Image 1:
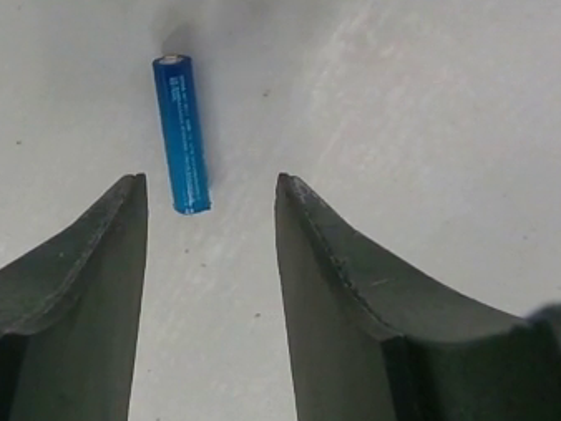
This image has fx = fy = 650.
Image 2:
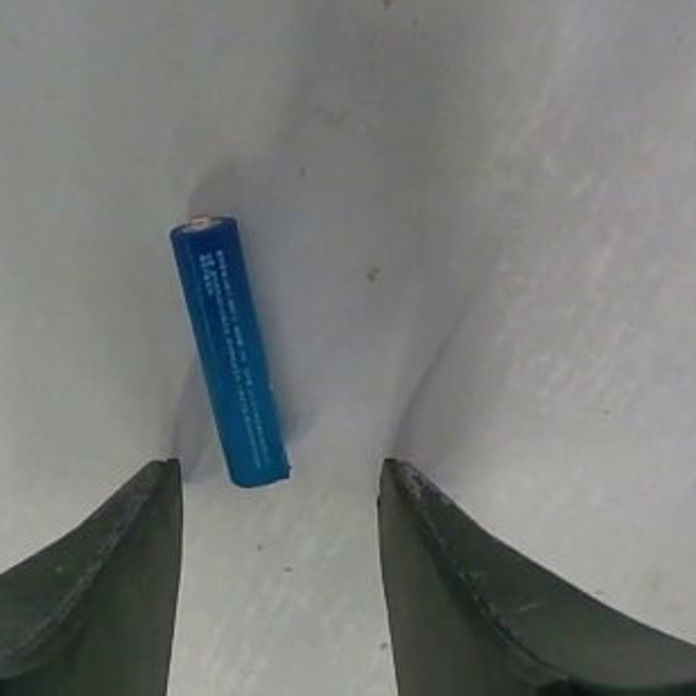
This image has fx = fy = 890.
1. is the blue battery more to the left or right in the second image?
left
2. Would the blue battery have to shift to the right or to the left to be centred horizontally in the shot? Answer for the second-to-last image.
right
